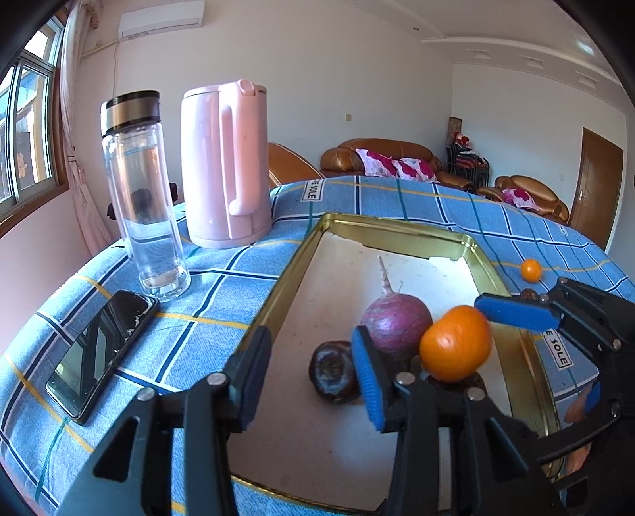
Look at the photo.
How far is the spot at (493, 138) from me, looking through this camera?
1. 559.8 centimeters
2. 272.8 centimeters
2
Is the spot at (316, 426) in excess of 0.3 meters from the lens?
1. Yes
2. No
2
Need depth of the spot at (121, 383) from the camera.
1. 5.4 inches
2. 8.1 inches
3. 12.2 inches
1
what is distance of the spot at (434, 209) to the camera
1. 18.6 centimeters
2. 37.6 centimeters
2
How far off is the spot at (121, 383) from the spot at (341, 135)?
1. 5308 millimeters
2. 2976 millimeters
2
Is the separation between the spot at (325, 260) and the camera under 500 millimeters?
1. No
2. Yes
2
